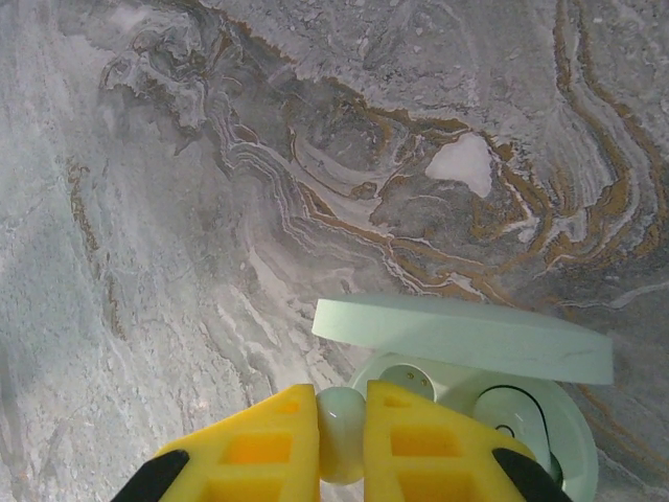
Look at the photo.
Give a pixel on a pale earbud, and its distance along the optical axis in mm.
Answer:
[341, 445], 81 mm
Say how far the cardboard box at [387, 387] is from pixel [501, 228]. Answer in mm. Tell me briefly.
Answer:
No cardboard box in view, so I can't say.
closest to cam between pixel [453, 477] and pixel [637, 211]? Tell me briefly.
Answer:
pixel [453, 477]
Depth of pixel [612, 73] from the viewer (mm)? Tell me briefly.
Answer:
It's roughly 111 mm from the lens.
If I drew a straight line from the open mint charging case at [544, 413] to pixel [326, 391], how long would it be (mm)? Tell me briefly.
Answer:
47 mm or so.
